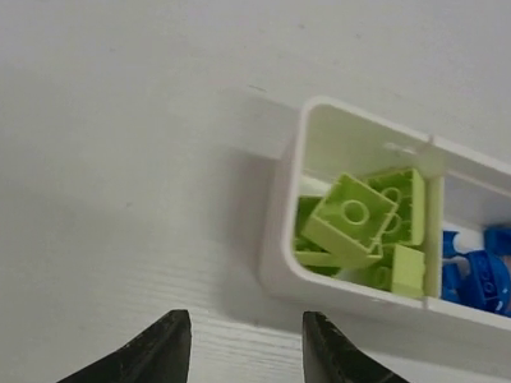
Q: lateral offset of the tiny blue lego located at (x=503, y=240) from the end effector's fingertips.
right 162 millimetres

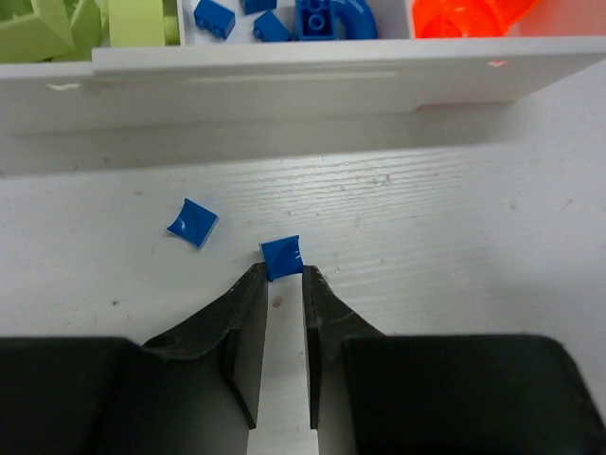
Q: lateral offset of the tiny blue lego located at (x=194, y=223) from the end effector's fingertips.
left 42 millimetres

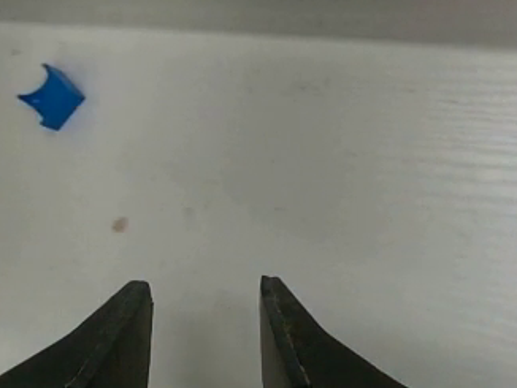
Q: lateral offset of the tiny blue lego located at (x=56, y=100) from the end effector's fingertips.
left 52 millimetres

